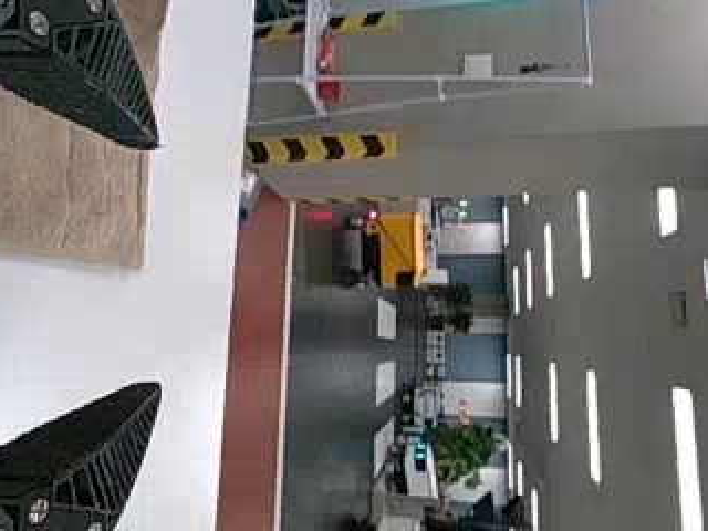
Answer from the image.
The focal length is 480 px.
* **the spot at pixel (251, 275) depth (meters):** 2.62
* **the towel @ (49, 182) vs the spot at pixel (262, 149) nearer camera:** towel @ (49, 182)
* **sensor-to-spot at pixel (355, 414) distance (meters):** 5.27
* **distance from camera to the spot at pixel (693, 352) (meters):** 3.39
